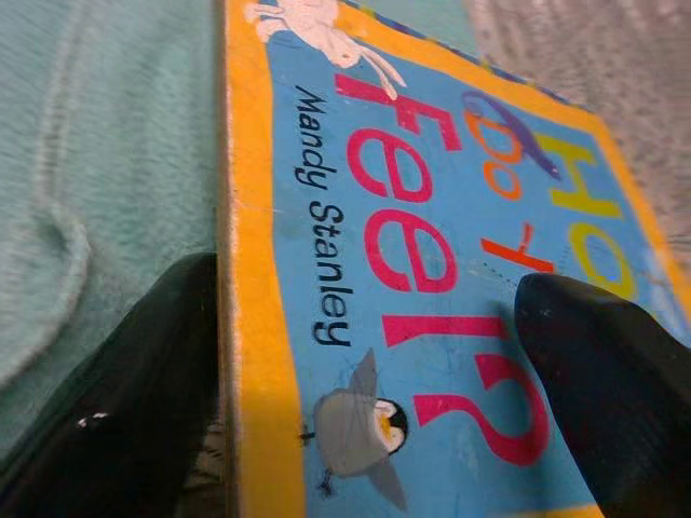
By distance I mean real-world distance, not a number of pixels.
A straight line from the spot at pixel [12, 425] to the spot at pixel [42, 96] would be 7.4 centimetres long.
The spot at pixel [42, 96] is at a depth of 10.3 centimetres.
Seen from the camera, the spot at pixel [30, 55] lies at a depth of 10.5 centimetres.
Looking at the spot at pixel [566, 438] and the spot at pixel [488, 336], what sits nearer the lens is the spot at pixel [566, 438].
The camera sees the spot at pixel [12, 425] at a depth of 7.4 centimetres.
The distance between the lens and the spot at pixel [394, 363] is 8.9 centimetres.
